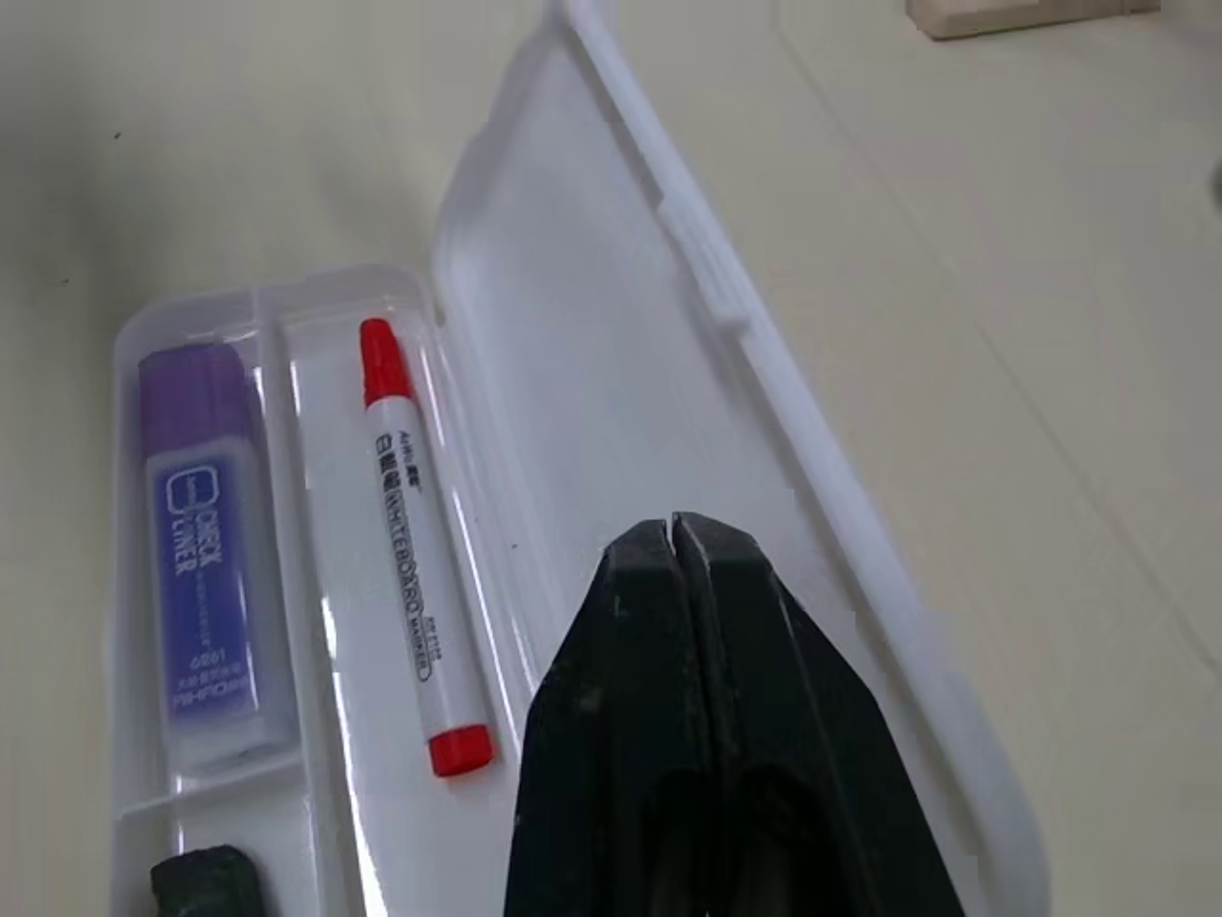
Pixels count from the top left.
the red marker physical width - 0.013 m
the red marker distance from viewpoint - 0.165 m
